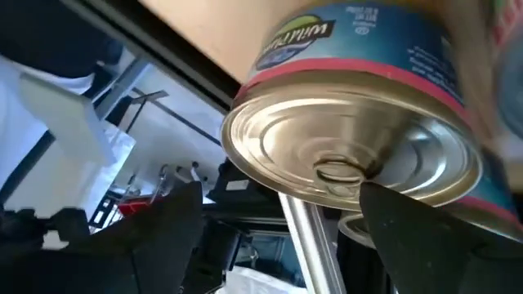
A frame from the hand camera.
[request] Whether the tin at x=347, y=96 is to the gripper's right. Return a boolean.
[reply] true
